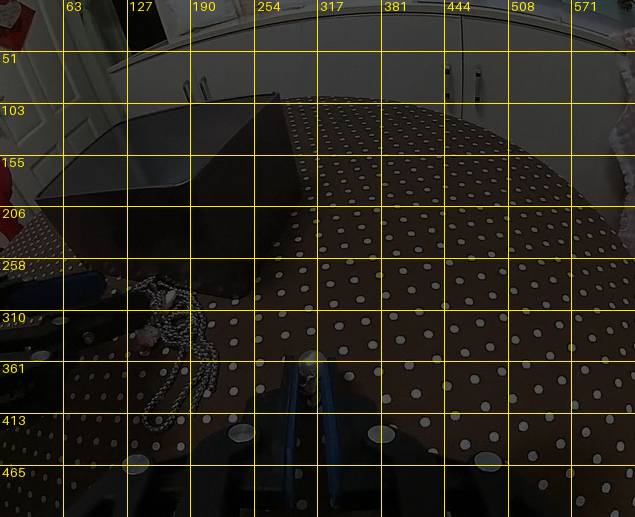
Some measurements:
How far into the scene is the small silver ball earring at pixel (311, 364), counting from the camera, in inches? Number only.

4.5

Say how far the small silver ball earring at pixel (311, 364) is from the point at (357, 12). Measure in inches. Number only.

31.7

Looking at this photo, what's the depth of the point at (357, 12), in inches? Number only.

25.4

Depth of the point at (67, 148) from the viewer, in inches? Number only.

60.4

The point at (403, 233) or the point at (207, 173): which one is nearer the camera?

point at (207, 173)

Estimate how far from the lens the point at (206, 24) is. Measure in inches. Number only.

42.4

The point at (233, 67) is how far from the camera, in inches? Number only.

33.2

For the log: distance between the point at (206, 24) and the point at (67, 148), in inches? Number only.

44.3

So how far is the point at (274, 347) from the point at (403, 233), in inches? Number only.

3.5

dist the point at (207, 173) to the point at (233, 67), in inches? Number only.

35.2

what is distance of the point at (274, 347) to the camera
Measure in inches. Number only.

5.6

